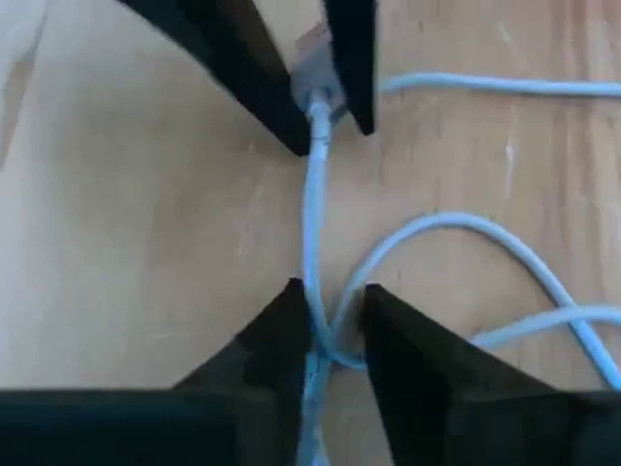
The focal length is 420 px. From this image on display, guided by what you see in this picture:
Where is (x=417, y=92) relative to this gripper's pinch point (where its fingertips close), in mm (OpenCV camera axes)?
(22, -56, 5)

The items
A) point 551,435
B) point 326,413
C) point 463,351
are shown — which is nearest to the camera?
point 551,435

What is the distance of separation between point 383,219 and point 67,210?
79mm

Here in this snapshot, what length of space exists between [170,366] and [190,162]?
5.0 centimetres

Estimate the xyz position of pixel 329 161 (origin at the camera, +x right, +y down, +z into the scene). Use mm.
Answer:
(5, -19, 109)

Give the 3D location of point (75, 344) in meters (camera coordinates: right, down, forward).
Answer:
(-0.055, 0.026, 0.096)

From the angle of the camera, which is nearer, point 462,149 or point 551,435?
point 551,435

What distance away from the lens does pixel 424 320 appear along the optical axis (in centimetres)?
8.3

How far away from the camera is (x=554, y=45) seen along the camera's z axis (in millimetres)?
120

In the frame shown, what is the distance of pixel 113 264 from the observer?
0.100 meters

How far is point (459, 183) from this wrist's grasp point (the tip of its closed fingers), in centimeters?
4.4

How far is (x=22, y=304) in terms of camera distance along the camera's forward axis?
9.7 cm

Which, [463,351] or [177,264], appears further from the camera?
[177,264]

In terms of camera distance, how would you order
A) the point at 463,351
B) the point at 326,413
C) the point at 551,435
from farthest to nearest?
the point at 326,413 > the point at 463,351 > the point at 551,435

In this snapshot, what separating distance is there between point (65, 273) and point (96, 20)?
70 millimetres

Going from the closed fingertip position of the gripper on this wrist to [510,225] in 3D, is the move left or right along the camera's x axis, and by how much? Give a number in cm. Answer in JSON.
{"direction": "right", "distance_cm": 4.4}

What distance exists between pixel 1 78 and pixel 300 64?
80mm

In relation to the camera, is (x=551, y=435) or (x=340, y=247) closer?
(x=551, y=435)

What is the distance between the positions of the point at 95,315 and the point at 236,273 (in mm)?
34

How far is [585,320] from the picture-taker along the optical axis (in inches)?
4.09

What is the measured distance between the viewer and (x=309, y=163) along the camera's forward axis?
107mm

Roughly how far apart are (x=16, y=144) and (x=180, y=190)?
1.75 inches

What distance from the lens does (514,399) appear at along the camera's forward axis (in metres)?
0.046

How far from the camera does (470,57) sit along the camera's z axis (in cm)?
11.7

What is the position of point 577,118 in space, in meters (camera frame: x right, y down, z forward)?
(0.072, -0.031, 0.116)

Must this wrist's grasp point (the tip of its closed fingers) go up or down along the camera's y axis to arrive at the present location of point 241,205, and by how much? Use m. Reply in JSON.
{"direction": "up", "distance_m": 0.025}

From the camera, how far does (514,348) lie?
0.102 m
